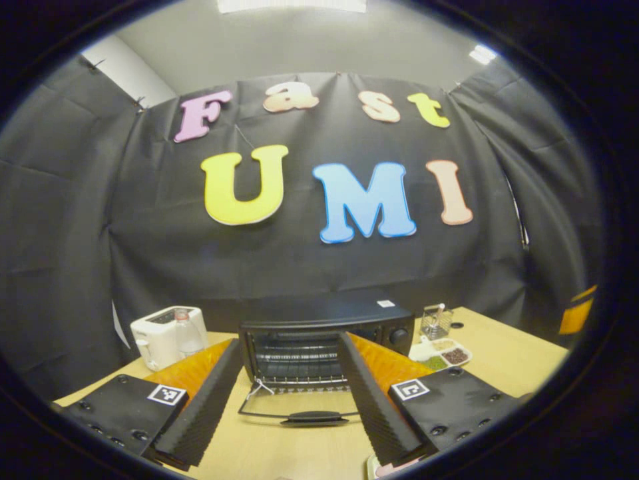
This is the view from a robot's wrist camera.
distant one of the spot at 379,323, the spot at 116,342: The spot at 116,342.
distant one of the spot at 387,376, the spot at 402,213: The spot at 402,213.
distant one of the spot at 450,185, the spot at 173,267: The spot at 450,185.
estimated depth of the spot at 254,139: 76.4 centimeters.
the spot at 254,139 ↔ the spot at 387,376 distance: 92.4 centimeters.
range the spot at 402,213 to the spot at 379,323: 52.2 centimeters.
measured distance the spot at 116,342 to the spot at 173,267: 51.2 centimeters.
